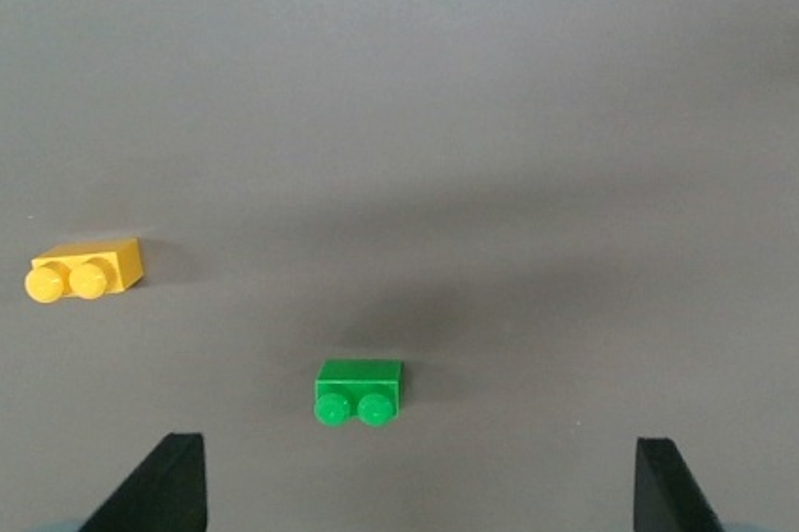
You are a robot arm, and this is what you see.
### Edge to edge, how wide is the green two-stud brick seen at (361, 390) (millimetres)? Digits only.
44

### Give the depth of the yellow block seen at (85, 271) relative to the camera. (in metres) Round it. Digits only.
0.51

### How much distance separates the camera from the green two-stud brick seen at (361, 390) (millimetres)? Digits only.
546

